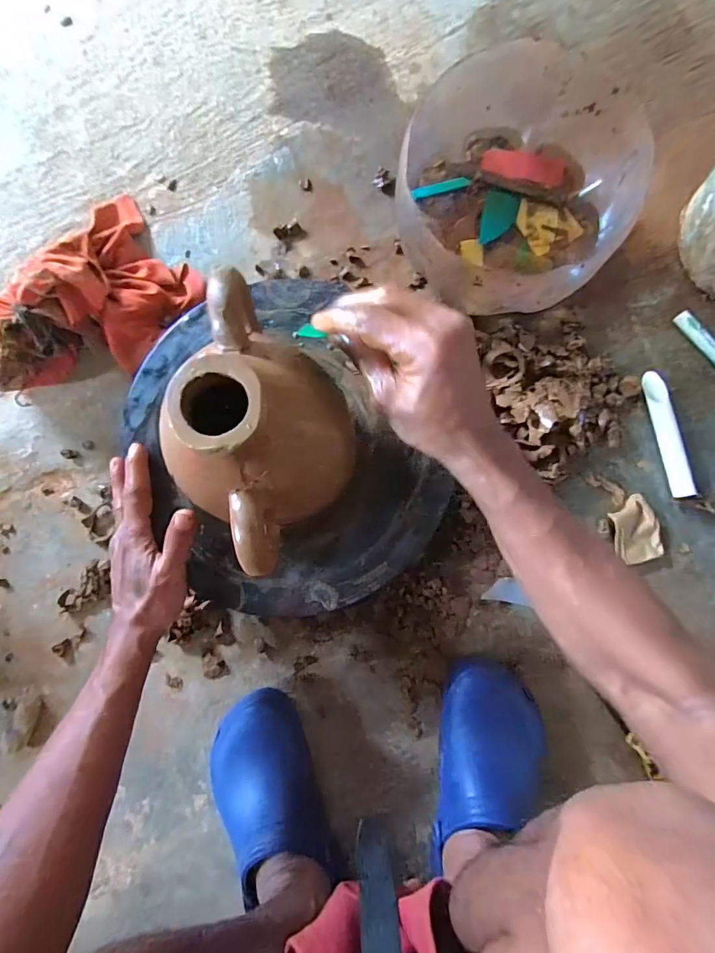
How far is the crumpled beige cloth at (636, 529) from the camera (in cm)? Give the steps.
Edge pixels: (630, 494), (644, 563)
Actual span ≈ 8.2 cm
Apparent span = √((644 − 630)² + (563 − 494)²) = 70 px
Focal length ≈ 450 px
Distance from the camera = focal length × actual span / apparent span = 450 × 8.2 / 70 = 52.7 cm
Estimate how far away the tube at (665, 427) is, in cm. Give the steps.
Edge pixels: (649, 370), (686, 499)
Actual span ≈ 15.7 cm
Apparent span = √((686 − 649)² + (499 − 370)²) = 134 px
Distance from the camera = focal length × actual span / apparent span = 450 × 15.7 / 134 = 52.7 cm
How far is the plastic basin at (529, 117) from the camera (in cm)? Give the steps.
Edge pixels: (523, 38), (523, 313)
Actual span ≈ 30.8 cm
Apparent span = 313 − 38 = 275 px
Distance from the camera = focal length × actual span / apparent span = 450 × 30.8 / 275 = 50.4 cm
